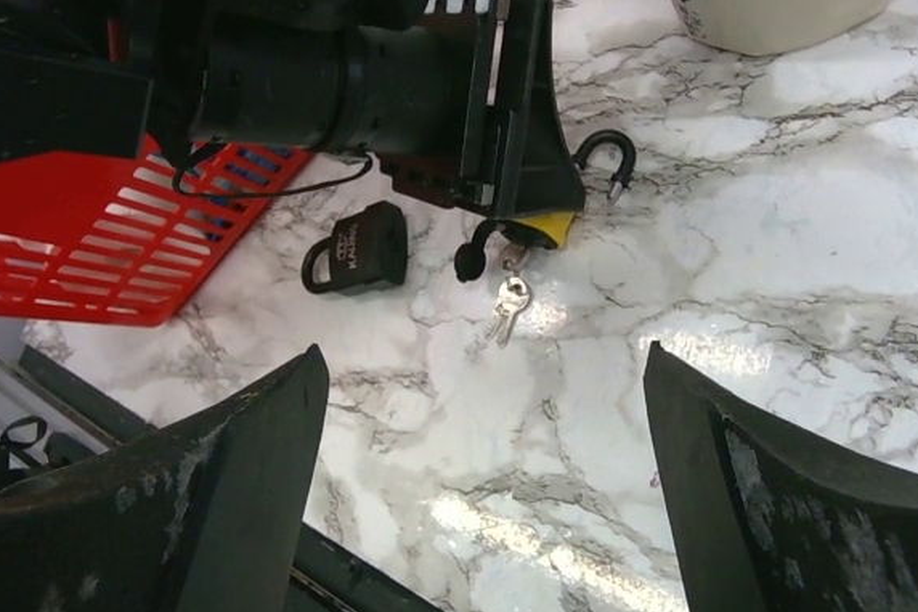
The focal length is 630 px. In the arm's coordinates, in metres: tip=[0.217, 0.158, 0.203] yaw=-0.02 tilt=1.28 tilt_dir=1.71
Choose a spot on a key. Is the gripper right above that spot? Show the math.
Key: at (514, 294)
Spot straight below the gripper: (688, 446)
Gap right in the picture ≈ -0.092 m
Gap up in the picture ≈ 0.094 m
Picture right, in the arm's axes = (cos(yaw), sin(yaw)) = (cos(-0.02), sin(-0.02)) = (1.000, -0.020)
Picture up, in the arm's axes = (-sin(yaw), cos(yaw)) = (0.020, 1.000)
Move = gap right · picture right + gap up · picture up = -0.092 · (1.000, -0.020) + 0.094 · (0.020, 1.000) = (-0.090, 0.096) m
Goal = tip + move = (0.217, 0.158) + (-0.090, 0.096) = (0.127, 0.254) m
Distance to move = √((-0.090)² + 0.096²) = 0.132 m
Lined up (within 0.02 m)? 0.132 ≥ 0.02, so no
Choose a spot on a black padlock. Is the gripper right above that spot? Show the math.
Black padlock: at (368, 243)
Spot straight below the gripper: (688, 446)
Gap right in the picture ≈ -0.181 m
Gap up in the picture ≈ 0.136 m
Picture right, in the arm's axes = (cos(yaw), sin(yaw)) = (cos(-0.02), sin(-0.02)) = (1.000, -0.020)
Picture up, in the arm's axes = (-sin(yaw), cos(yaw)) = (0.020, 1.000)
Move = gap right · picture right + gap up · picture up = -0.181 · (1.000, -0.020) + 0.136 · (0.020, 1.000) = (-0.178, 0.140) m
Goal = tip + move = (0.217, 0.158) + (-0.178, 0.140) = (0.039, 0.298) m
Distance to move = √((-0.178)² + 0.140²) = 0.226 m
Lined up (within 0.02 m)? 0.226 ≥ 0.02, so no
